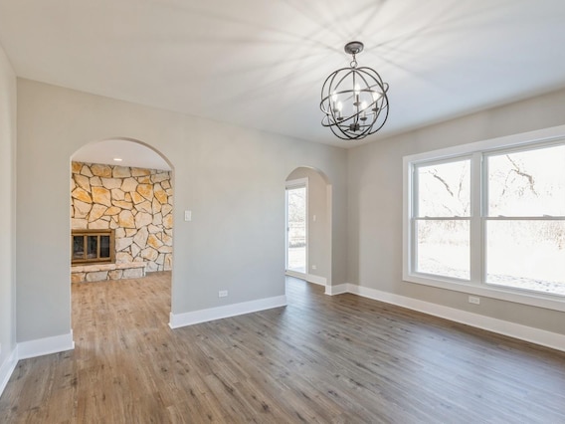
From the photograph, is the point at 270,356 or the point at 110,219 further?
the point at 110,219

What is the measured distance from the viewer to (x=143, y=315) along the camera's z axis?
4.46 m

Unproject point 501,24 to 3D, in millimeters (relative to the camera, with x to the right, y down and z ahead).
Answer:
(1574, -1344, 2095)

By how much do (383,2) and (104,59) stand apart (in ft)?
7.68

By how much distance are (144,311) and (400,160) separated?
460cm

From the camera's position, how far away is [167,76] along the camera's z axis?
3.02 meters

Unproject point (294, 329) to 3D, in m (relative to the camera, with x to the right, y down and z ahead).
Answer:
(0.16, 1.48, 3.79)

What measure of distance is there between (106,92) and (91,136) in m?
0.52

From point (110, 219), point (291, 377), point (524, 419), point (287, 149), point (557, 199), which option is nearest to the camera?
point (524, 419)

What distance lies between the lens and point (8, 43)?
8.26ft

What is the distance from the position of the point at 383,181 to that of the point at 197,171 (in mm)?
3014

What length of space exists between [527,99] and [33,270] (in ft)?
18.5

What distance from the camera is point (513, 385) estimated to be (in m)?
2.45

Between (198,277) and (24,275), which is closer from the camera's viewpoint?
(24,275)

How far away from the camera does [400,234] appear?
4793mm

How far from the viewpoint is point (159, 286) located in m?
6.35

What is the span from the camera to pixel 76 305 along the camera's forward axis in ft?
16.3

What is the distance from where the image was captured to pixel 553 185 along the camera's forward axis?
3.25m

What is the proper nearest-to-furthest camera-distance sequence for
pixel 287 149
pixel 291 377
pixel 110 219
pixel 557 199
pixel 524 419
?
pixel 524 419
pixel 291 377
pixel 557 199
pixel 287 149
pixel 110 219

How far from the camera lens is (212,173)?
427 centimetres

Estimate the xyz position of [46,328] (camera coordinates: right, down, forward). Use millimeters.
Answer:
(-2407, 1195, 3210)

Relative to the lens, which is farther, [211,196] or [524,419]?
[211,196]

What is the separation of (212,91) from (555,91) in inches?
146
